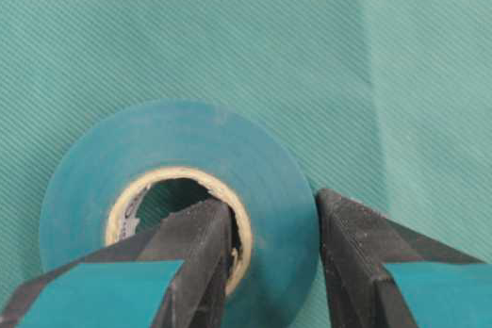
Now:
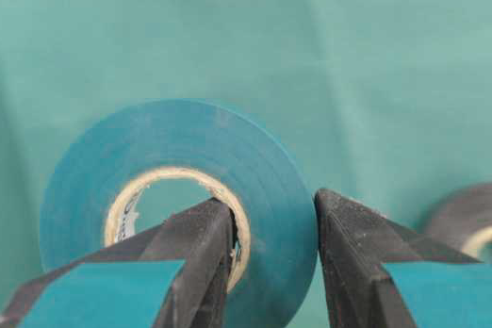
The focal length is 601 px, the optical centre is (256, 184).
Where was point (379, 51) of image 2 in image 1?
[454, 64]
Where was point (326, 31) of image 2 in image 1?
[374, 29]
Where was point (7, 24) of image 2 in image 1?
out of view
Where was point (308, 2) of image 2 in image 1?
out of view
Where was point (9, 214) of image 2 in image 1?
out of view
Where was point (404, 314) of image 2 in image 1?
on the gripper
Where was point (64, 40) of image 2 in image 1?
out of view
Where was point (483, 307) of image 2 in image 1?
on the gripper
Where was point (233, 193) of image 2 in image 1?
moved
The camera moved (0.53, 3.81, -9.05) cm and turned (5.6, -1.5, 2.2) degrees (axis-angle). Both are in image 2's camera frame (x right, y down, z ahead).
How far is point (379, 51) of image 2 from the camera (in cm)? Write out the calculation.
In image 1: (454, 64)
Lens distortion: small
With the camera's turn undone = (454, 64) rotated by (-5.6, 1.5, -2.2) degrees = (465, 116)
Shift in x = 465 − 379 = 86 px
Pixels from centre = 465 − 256 = 209 px
Depth = (focal length × move right − pixels from centre × move ahead) / shift = (601 × 0.53 − 209 × (-9.05)) / 86 = (318.53 − (-1891.45)) / 86 = 2209.98 / 86 = 25.7 cm
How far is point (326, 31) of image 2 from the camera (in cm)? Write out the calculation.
In image 1: (374, 29)
Lens distortion: small
With the camera's turn undone = (374, 29) rotated by (-5.6, 1.5, -2.2) degrees = (383, 85)
Shift in x = 383 − 326 = 57 px
Pixels from centre = 383 − 256 = 127 px
Depth = (focal length × move right − pixels from centre × move ahead) / shift = (601 × 0.53 − 127 × (-9.05)) / 57 = (318.53 − (-1149.35)) / 57 = 1467.88 / 57 = 25.8 cm
